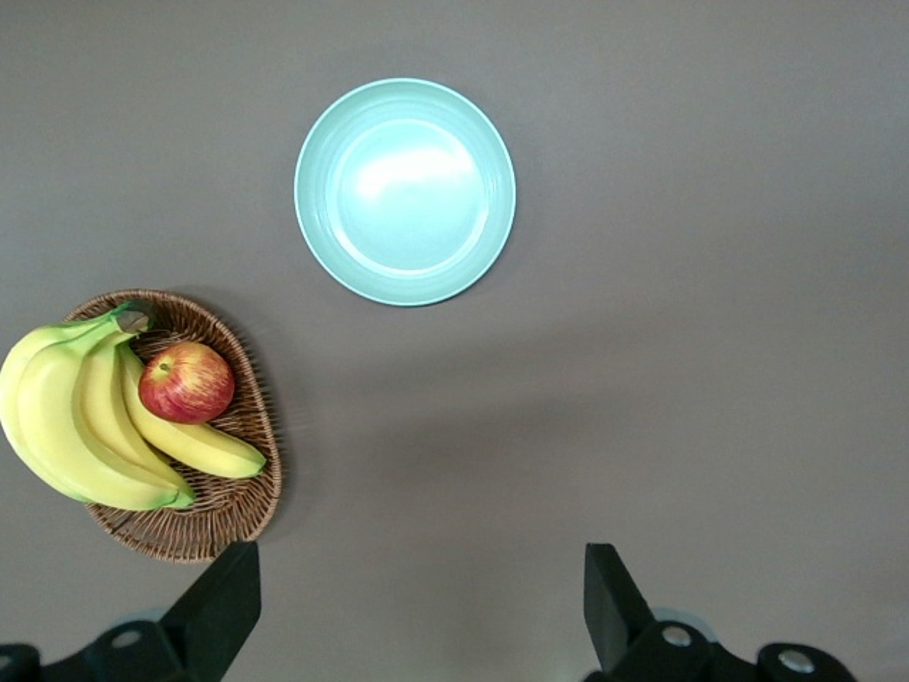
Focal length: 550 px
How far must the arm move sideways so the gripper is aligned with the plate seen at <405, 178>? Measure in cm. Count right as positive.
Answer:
-3.9
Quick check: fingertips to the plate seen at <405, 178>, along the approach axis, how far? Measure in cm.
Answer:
35.8
